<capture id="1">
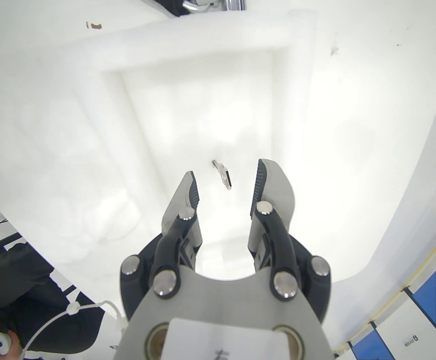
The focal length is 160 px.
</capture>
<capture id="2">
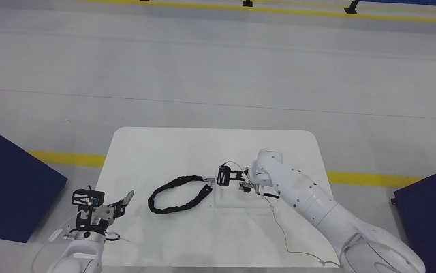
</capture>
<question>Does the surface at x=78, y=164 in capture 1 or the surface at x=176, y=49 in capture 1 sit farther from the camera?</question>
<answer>surface at x=78, y=164 in capture 1</answer>
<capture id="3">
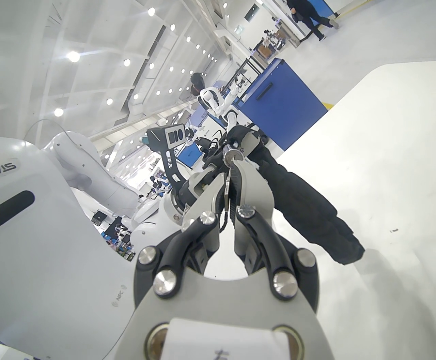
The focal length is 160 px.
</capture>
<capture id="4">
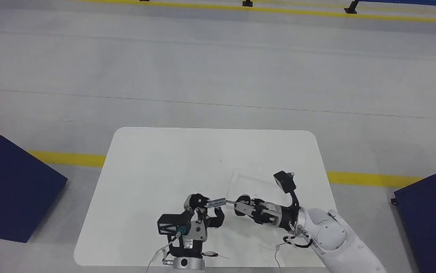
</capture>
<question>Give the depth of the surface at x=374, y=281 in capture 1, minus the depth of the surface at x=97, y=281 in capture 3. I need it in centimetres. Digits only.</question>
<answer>176.4</answer>
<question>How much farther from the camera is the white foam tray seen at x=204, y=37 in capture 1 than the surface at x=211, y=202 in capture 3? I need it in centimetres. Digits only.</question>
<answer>2.9</answer>
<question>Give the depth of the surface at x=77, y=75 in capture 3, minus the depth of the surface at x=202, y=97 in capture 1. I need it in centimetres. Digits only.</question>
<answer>287.1</answer>
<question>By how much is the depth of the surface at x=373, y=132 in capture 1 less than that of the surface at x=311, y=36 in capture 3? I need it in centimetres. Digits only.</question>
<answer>429.5</answer>
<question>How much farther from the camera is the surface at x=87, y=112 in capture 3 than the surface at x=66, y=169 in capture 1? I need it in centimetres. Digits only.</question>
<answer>365.7</answer>
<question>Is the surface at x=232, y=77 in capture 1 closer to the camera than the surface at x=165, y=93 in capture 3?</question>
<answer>Yep.</answer>
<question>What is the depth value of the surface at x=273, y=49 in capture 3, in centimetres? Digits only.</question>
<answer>507.9</answer>
